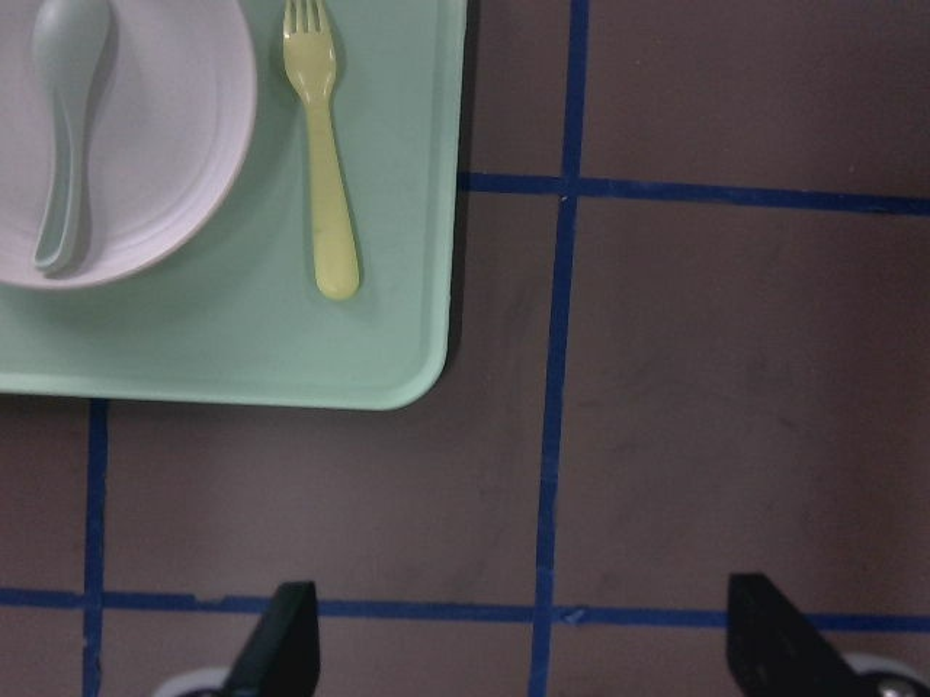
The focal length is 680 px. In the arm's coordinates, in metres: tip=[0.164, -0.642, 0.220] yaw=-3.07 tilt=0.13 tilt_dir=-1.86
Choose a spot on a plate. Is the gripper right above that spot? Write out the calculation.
Plate: at (160, 145)
Going straight down, the gripper lands at: (477, 461)
Gap right in the picture ≈ -0.161 m
Gap up in the picture ≈ 0.169 m
Picture right, in the arm's axes = (cos(yaw), sin(yaw)) = (cos(-3.07), sin(-3.07)) = (-0.997, -0.072)
Picture up, in the arm's axes = (-sin(yaw), cos(yaw)) = (0.072, -0.997)
Move = gap right × picture right + gap up × picture up = -0.161 × (-0.997, -0.072) + 0.169 × (0.072, -0.997) = (0.173, -0.157) m
New position = tip + move = (0.164, -0.642) + (0.173, -0.157) = (0.337, -0.799) m
Length of the move = √(0.173² + (-0.157)²) = 0.234 m
Lined up (within 0.02 m)? 0.234 ≥ 0.02, so no
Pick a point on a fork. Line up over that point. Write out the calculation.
Fork: at (321, 160)
Going straight down, the gripper lands at: (477, 461)
Gap right in the picture ≈ -0.078 m
Gap up in the picture ≈ 0.161 m
Picture right, in the arm's axes = (cos(yaw), sin(yaw)) = (cos(-3.07), sin(-3.07)) = (-0.997, -0.072)
Picture up, in the arm's axes = (-sin(yaw), cos(yaw)) = (0.072, -0.997)
Move = gap right × picture right + gap up × picture up = -0.078 × (-0.997, -0.072) + 0.161 × (0.072, -0.997) = (0.089, -0.155) m
New position = tip + move = (0.164, -0.642) + (0.089, -0.155) = (0.253, -0.797) m
Length of the move = √(0.089² + (-0.155)²) = 0.179 m
Lined up to begin with (within 0.02 m)? 0.179 ≥ 0.02, so no
